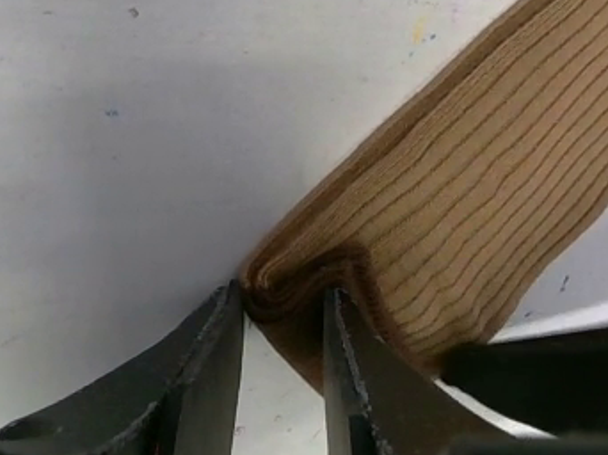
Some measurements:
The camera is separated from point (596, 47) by 16.7 cm.
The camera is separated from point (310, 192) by 14.9 cm.
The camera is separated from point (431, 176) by 16.0 cm.
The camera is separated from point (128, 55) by 11.4 cm.
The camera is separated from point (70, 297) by 13.1 cm.
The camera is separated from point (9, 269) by 12.2 cm.
